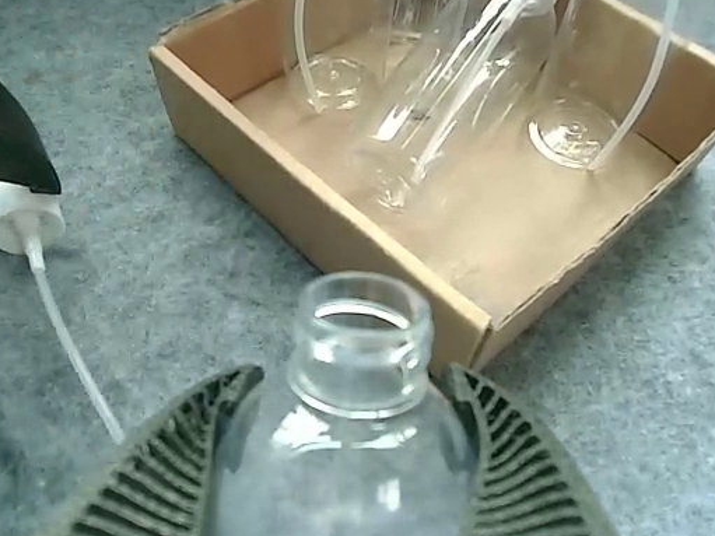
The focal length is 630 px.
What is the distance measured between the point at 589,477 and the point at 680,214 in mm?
115

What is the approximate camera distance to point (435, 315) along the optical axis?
174mm

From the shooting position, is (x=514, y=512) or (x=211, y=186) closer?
(x=514, y=512)

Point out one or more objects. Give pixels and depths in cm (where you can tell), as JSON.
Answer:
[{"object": "cardboard box", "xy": [309, 203], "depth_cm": 19.2}, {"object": "clear bottles", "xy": [451, 77]}]

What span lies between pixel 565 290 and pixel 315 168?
102mm

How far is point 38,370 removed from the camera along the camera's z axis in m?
0.194

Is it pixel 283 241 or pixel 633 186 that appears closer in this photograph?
pixel 283 241

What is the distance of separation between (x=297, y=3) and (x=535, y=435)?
0.180 m

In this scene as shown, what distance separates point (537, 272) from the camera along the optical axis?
223 millimetres

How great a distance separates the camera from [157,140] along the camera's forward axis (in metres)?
0.249

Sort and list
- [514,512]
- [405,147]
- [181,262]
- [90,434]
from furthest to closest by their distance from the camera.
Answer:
[405,147] > [181,262] > [90,434] > [514,512]

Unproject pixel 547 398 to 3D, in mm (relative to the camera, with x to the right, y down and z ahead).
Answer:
(60, 41, 200)

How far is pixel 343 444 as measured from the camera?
4.13 inches

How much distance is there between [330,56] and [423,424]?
0.208 m

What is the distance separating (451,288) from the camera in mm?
169

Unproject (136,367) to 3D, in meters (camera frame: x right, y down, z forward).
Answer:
(-0.069, 0.031, 0.196)

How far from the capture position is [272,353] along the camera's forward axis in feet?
0.663

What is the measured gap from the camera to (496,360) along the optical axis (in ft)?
0.677
